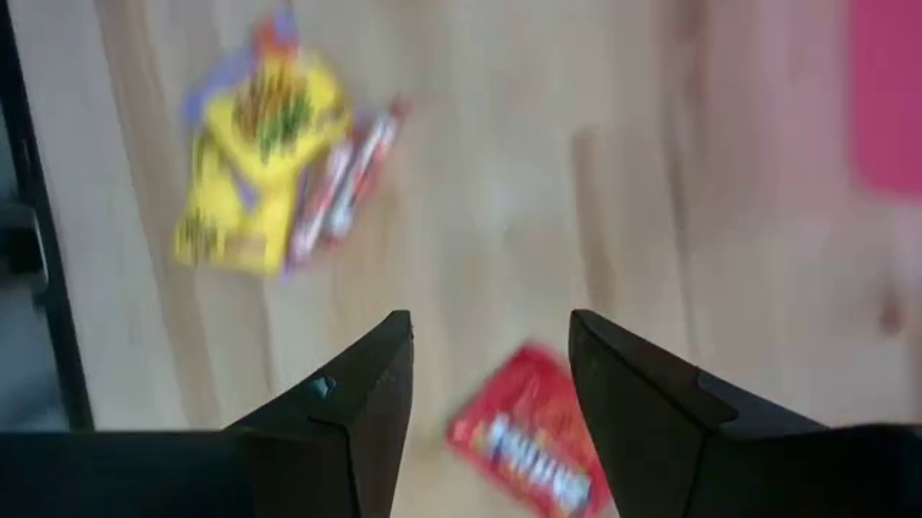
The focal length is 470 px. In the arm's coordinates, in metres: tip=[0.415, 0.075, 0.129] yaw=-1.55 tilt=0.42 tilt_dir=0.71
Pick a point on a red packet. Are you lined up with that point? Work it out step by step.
Red packet: at (516, 432)
Spot straight below the gripper: (551, 283)
Error right in the image ~ -0.016 m
Error up in the image ~ -0.077 m
Image right, in the arm's axes = (cos(yaw), sin(yaw)) = (cos(-1.55), sin(-1.55)) = (0.021, -1.000)
Image up, in the arm's axes = (-sin(yaw), cos(yaw)) = (1.000, 0.021)
Move = error right * image right + error up * image up = -0.016 * (0.021, -1.000) + (-0.077) * (1.000, 0.021) = (-0.077, 0.014) m
New position = tip + move = (0.415, 0.075) + (-0.077, 0.014) = (0.338, 0.089) m
Distance to move = sqrt((-0.077)**2 + 0.014**2) = 0.078 m
Lined up (within 0.02 m)? 0.078 >= 0.02, so no
